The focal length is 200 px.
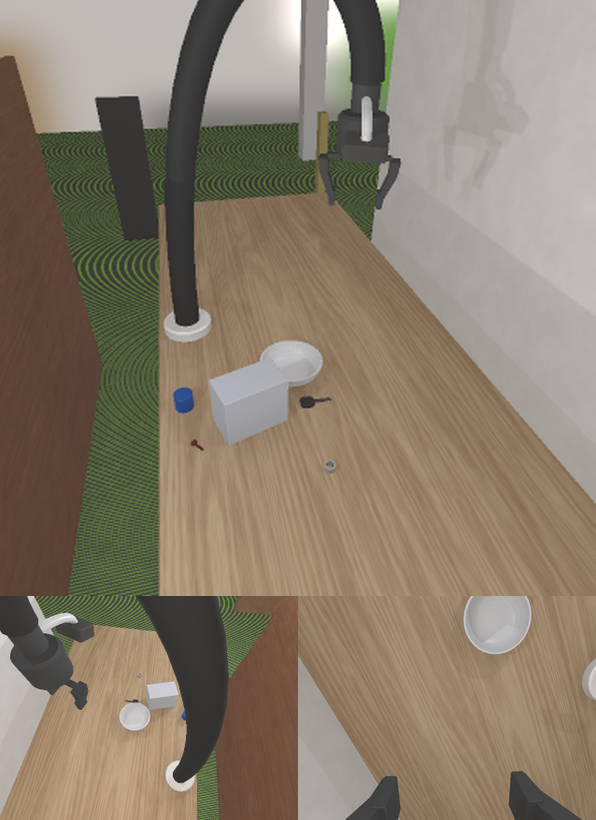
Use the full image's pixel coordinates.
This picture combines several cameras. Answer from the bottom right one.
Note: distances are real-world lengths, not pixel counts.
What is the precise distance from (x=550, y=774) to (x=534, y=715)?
0.142 m

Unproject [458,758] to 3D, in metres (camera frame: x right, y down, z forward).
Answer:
(0.023, 0.105, 0.415)

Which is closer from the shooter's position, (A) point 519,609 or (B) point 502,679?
(A) point 519,609

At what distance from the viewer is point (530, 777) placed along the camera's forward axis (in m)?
0.433

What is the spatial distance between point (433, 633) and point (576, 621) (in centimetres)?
24.8

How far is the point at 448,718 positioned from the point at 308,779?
1.241 ft

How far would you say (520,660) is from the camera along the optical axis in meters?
0.362

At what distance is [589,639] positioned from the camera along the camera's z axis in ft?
1.168

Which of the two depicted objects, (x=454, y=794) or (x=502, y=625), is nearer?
(x=502, y=625)

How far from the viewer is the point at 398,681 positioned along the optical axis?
366mm

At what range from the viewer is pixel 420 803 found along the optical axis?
44.3 cm

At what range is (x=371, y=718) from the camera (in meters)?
0.384

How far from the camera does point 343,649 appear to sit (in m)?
0.348

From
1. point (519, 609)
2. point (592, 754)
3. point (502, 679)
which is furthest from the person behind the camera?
point (592, 754)

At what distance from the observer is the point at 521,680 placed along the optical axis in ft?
1.223

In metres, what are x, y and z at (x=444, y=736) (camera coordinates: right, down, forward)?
(-0.005, 0.056, 0.399)

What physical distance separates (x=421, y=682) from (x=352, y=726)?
16.1cm
